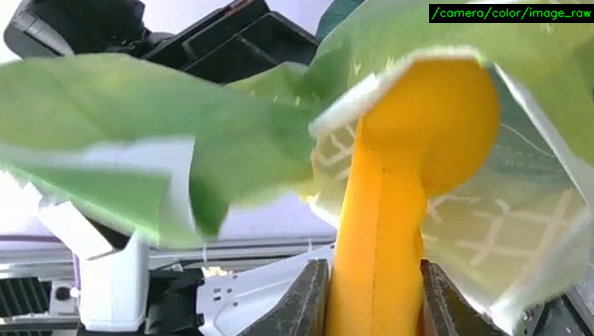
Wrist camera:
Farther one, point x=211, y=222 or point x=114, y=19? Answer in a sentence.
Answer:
My answer is point x=114, y=19.
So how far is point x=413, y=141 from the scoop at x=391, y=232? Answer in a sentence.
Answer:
It comes to 3.7cm.
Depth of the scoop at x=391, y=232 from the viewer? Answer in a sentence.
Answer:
Its depth is about 12.8cm.
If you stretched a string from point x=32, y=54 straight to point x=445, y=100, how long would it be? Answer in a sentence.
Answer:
I'd say 30.0cm.
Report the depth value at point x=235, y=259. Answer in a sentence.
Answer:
It's 90.8cm away.
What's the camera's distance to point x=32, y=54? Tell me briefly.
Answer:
Roughly 37.3cm from the viewpoint.
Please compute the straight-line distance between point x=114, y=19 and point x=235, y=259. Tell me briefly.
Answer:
Estimated: 59.2cm.
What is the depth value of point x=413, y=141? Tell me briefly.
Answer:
Roughly 15.5cm.
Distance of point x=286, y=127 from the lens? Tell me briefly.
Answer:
Roughly 16.4cm from the viewpoint.
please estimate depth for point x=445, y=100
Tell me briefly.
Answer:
Maybe 15.8cm.
